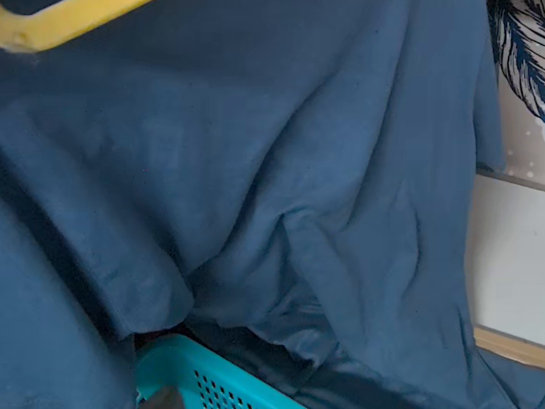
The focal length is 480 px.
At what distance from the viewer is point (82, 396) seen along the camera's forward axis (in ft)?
1.240

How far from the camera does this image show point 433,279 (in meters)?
0.491

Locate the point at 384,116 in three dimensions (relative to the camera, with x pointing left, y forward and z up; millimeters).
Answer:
(-99, 409, 73)

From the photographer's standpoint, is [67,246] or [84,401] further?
[84,401]

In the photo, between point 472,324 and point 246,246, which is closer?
point 246,246

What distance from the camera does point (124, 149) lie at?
0.352 meters

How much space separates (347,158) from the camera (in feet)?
1.337

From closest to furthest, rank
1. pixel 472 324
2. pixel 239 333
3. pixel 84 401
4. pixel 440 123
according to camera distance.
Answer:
pixel 84 401 → pixel 440 123 → pixel 472 324 → pixel 239 333

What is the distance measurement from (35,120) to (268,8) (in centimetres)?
14.8

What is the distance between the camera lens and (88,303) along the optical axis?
376mm

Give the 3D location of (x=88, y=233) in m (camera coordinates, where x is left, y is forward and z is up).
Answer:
(0.108, 0.349, -0.013)

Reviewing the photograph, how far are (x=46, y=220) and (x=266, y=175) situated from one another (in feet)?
0.502

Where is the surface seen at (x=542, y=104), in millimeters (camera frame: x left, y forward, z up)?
(-367, 578, 125)

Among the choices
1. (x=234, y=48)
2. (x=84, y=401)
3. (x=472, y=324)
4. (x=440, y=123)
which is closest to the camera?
(x=234, y=48)

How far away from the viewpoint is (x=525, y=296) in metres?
0.515

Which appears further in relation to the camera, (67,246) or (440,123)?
(440,123)

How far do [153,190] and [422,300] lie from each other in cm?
27.8

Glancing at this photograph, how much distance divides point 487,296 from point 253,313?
0.261m

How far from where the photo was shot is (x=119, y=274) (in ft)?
1.213

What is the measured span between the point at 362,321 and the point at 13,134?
32.7 centimetres

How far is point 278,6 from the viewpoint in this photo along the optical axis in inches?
12.98

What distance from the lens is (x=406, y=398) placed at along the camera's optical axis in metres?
0.487

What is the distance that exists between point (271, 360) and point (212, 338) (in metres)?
0.073
